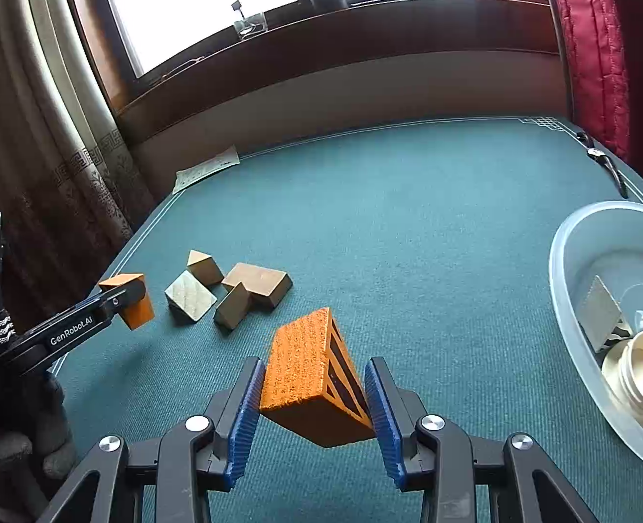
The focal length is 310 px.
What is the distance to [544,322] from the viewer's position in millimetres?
162

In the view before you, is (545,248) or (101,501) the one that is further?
(545,248)

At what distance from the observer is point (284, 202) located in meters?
0.38

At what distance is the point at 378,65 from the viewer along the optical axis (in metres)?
0.49

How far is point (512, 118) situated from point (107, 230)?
96.6 cm

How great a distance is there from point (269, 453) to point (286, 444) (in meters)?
0.01

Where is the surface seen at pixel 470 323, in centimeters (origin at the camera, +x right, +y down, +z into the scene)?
(9.8, 3.9, 18.2)

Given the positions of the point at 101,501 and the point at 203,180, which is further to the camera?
the point at 203,180

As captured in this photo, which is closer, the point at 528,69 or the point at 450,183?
the point at 450,183

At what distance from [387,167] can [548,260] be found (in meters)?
0.23

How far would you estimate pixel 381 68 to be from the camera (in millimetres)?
495

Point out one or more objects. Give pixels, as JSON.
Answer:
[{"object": "grey block", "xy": [603, 313]}, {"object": "wristwatch", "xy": [608, 166]}, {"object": "clear plastic bowl", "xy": [565, 253]}]

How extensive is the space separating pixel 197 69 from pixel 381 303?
0.64 meters

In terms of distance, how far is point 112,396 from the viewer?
0.21 m

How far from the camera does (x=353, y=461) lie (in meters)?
0.14

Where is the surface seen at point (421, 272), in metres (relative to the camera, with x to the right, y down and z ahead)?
(0.078, 0.008, 0.229)

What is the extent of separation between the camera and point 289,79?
539 millimetres

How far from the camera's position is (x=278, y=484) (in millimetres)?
136
